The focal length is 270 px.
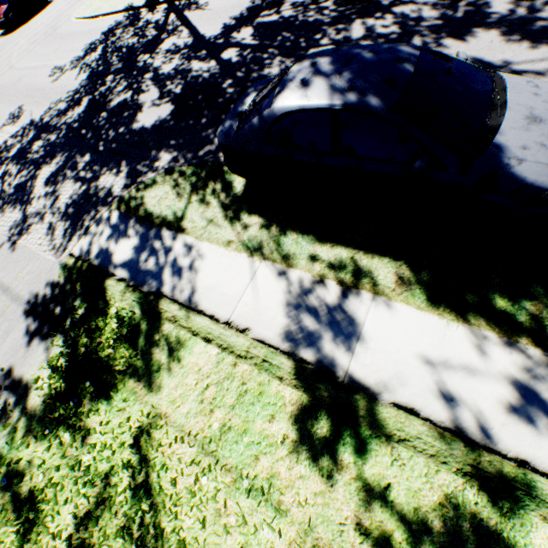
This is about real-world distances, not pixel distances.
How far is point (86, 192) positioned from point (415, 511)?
862 cm

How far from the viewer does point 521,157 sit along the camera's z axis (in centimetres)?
289

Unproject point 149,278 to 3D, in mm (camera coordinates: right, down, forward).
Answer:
(-2218, 84, 4879)

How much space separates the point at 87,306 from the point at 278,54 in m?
7.91

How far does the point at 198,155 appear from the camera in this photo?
6.35m

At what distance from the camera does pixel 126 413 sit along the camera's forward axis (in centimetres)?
393

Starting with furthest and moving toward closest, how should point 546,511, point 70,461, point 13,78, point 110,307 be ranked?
1. point 13,78
2. point 110,307
3. point 70,461
4. point 546,511

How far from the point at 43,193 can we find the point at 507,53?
11.1 metres

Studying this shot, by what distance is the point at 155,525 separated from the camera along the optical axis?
3188 millimetres

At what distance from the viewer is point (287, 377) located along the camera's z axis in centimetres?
348

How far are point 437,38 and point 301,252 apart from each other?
5894mm

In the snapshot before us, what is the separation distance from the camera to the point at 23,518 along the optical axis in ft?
11.8

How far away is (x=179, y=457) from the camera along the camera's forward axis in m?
3.44

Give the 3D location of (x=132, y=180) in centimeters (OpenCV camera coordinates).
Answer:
(-342, -226, 662)

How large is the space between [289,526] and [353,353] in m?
1.91

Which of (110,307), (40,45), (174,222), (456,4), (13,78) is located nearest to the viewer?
(110,307)

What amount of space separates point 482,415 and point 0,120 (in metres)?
18.1

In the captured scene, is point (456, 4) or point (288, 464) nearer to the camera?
point (288, 464)

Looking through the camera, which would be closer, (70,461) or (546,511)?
(546,511)

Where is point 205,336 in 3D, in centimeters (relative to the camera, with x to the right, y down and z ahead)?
(-102, 93, 409)

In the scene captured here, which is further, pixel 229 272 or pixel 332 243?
pixel 229 272

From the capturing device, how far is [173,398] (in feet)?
12.6

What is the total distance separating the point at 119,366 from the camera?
434 cm
